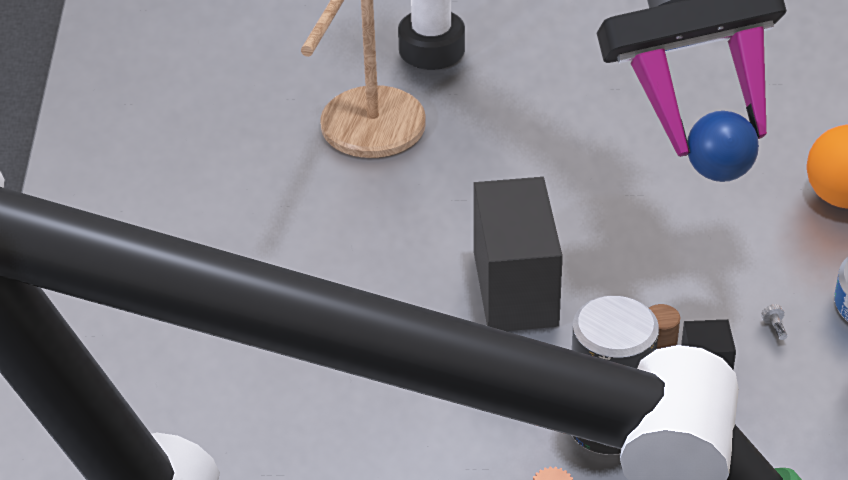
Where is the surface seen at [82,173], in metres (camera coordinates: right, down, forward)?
(-0.329, -0.064, 1.673)

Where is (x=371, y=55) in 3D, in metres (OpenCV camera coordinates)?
(-0.050, -0.175, 1.652)

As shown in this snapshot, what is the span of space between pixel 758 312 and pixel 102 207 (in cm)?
61.4

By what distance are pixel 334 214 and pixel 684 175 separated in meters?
0.335

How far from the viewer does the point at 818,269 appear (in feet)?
5.095

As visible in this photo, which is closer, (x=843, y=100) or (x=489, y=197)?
(x=489, y=197)

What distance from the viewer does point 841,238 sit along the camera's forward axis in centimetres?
158.3

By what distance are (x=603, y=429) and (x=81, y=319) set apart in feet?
2.055

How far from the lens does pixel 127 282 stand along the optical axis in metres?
1.008

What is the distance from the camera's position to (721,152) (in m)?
1.357

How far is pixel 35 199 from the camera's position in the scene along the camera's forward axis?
1.018 m

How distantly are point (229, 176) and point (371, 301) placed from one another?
65.3 cm

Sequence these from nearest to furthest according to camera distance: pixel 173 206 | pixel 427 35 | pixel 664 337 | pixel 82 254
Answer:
pixel 82 254 → pixel 664 337 → pixel 173 206 → pixel 427 35

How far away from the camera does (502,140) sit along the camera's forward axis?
169.7 centimetres

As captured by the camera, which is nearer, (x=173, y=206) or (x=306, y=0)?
(x=173, y=206)

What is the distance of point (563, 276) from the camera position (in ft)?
5.095

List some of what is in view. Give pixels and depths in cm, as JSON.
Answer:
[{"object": "bolt", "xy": [775, 319], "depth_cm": 148.9}]

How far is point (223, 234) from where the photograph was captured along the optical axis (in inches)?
63.14
